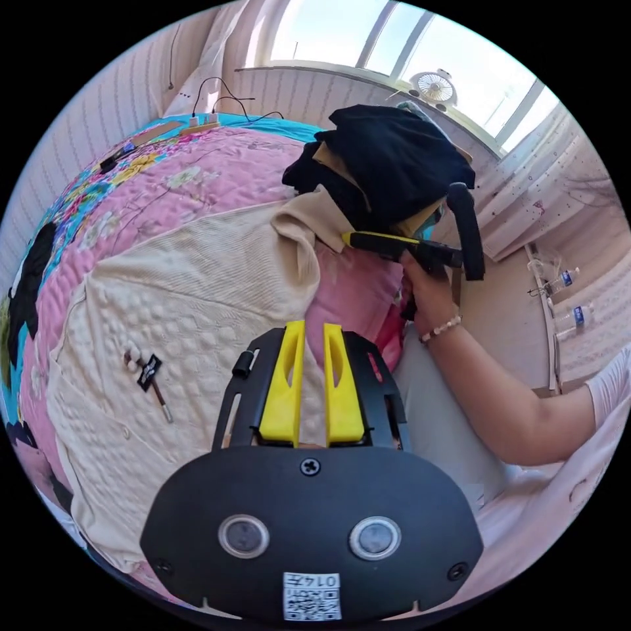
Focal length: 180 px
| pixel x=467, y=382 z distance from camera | 19 cm |
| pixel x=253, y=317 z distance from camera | 23 cm |
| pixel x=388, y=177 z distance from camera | 22 cm |
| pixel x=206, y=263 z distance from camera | 25 cm |
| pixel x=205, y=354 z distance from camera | 21 cm |
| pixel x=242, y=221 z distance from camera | 29 cm |
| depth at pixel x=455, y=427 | 20 cm |
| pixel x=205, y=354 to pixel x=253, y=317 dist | 8 cm |
